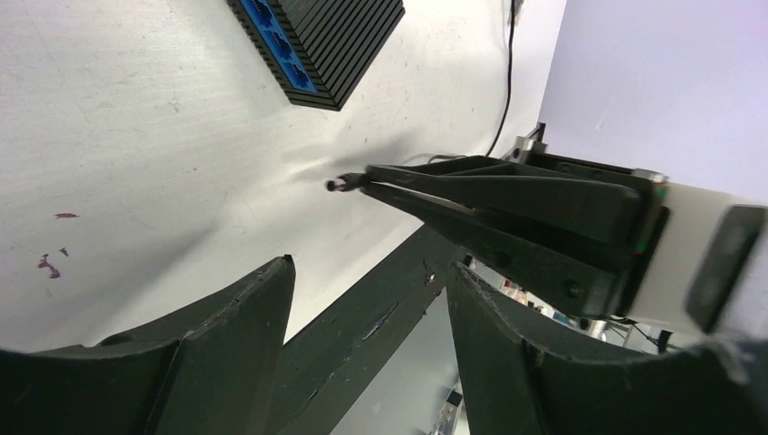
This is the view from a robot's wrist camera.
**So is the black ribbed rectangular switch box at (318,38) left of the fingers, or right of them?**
left

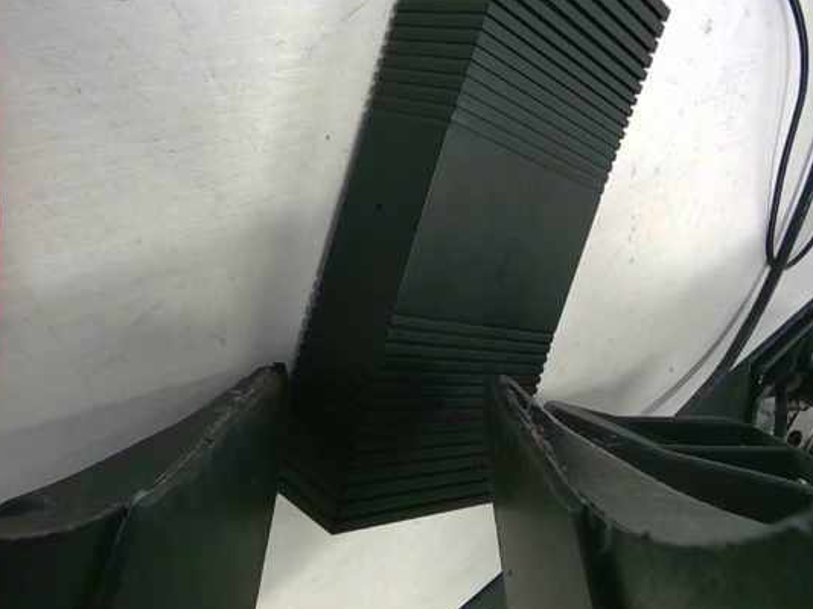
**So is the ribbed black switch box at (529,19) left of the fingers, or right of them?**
right

